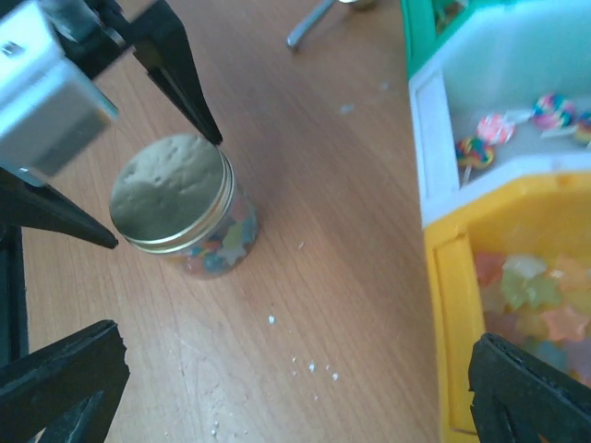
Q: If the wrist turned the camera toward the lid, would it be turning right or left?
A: left
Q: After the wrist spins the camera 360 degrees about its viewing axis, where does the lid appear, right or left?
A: left
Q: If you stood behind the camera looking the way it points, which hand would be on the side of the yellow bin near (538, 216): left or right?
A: right
